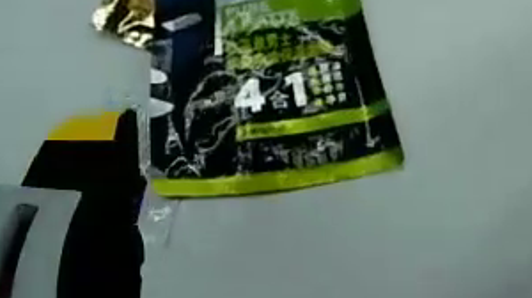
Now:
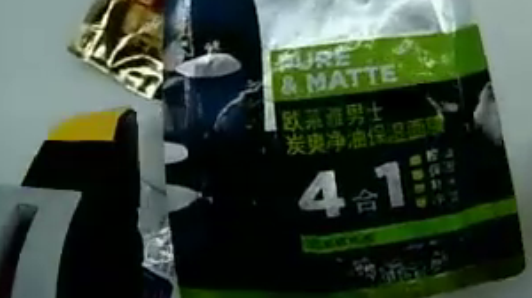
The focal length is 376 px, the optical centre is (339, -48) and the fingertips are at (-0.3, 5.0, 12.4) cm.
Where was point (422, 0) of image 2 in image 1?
out of view
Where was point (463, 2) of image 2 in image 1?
out of view
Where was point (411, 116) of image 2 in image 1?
[309, 41]
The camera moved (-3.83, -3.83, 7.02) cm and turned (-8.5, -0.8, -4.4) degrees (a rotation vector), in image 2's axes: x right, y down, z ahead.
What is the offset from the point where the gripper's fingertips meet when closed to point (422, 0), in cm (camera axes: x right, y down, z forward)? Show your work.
Match in image 1: out of view, so can't triangulate
Depth ≈ 13.7 cm
Right of the camera = (x - centre x) × depth / focal length = (422 - 339) × 13.7 / 376 = 3.0 cm
Down from the camera = (y - centre y) × depth / focal length = (0 - (-48)) × 13.7 / 376 = 1.7 cm
Offset = (right, down, depth) - fingertips = (3.0, 1.7, 13.7) - (-0.3, 5.0, 12.4) = (3.3, -3.3, 1.3) cm
Between the fingers? no
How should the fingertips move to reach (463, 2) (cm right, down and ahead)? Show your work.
Match in image 1: out of view, so can't triangulate
Depth ≈ 13.6 cm
Right of the camera ≈ 4.7 cm
Down from the camera ≈ 1.9 cm
Offset = (right, down, depth) - fingertips = (4.7, 1.9, 13.6) - (-0.3, 5.0, 12.4) = (5.0, -3.1, 1.2) cm
Between the fingers? no
